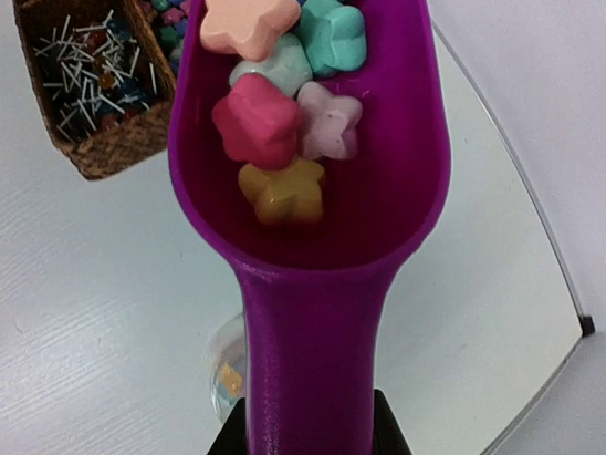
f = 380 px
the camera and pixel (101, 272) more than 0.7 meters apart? no
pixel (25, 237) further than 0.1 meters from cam yes
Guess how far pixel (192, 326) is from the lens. 0.299 meters
